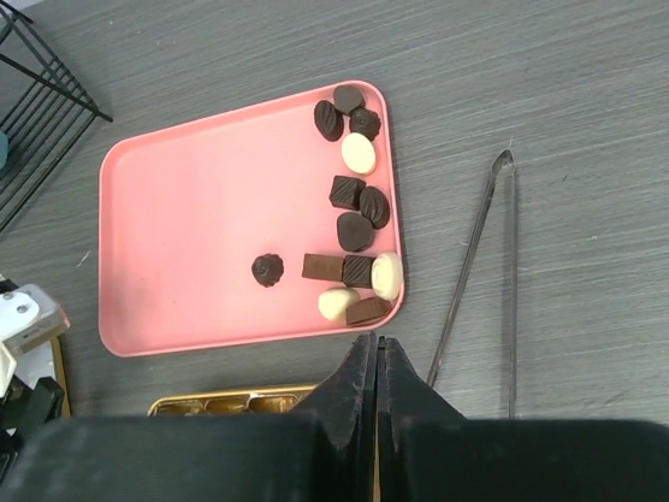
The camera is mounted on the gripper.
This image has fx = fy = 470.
### The round dark chocolate at (354, 229) width (meters)? Return JSON.
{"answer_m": 0.030}

### Is the pink tray nearer the camera than the round dark chocolate at (354, 229), or is it the reverse? Return JSON.
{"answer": "round dark chocolate"}

